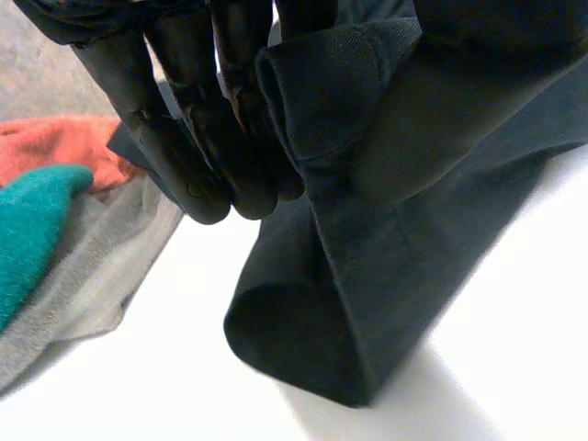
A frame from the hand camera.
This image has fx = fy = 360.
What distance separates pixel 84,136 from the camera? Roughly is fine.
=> 44 cm
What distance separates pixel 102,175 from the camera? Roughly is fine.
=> 43 cm
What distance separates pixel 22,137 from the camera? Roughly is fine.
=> 43 cm
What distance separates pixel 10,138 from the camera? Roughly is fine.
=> 42 cm
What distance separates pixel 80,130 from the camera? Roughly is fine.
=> 44 cm
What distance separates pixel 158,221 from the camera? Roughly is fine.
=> 34 cm
